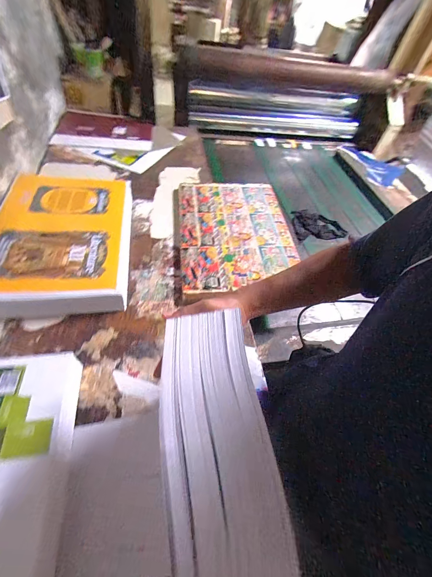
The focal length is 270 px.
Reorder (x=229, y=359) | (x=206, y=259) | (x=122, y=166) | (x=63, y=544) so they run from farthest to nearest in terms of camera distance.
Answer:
(x=122, y=166), (x=206, y=259), (x=63, y=544), (x=229, y=359)

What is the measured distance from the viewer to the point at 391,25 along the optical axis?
1.271 m

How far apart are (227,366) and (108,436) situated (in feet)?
0.952

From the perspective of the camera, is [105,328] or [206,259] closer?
[105,328]

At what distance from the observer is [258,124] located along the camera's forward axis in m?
1.515

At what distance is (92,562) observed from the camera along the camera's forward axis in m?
0.362

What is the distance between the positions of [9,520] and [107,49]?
1824 millimetres

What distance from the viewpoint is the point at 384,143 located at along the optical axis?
1.497 metres

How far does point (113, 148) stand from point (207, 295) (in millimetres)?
829

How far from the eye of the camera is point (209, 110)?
1.443 m

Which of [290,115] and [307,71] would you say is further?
[290,115]

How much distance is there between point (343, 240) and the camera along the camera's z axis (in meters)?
1.037

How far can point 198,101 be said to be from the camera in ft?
4.719

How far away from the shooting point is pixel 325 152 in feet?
5.168

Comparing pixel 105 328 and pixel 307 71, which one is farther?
pixel 307 71

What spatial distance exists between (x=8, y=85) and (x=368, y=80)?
159.6cm

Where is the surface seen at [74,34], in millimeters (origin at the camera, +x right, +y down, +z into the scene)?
(-700, -1249, 1314)

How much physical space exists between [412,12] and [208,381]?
190.0 cm

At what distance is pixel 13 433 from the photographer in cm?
39.0

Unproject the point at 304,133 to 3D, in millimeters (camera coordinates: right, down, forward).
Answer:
(522, -915, 1576)

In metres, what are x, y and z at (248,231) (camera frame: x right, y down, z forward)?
(0.100, -0.174, 0.814)

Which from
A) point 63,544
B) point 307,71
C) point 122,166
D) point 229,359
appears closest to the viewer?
point 229,359

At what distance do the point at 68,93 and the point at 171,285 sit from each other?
4.265 ft
